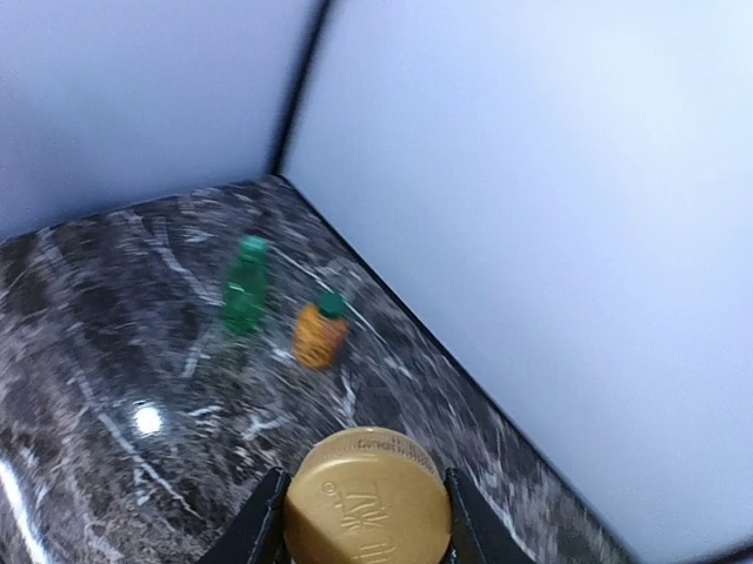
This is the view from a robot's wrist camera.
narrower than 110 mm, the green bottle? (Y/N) Y
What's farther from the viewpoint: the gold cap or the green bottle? The green bottle
